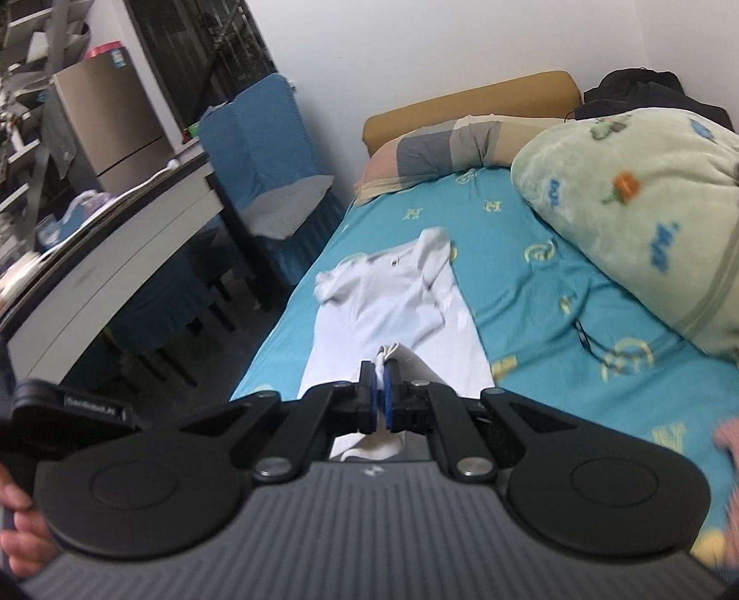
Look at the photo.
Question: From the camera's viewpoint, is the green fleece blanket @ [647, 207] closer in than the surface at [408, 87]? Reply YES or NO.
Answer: YES

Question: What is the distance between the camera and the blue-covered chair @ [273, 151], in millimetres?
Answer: ~1357 mm

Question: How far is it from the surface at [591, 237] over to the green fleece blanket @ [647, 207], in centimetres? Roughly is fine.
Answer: ~11 cm

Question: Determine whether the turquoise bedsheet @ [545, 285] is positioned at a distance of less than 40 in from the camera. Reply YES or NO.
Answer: YES

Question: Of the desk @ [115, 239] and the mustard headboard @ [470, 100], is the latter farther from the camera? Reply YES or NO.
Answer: YES

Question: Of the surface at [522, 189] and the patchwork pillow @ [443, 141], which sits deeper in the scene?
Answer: The patchwork pillow @ [443, 141]

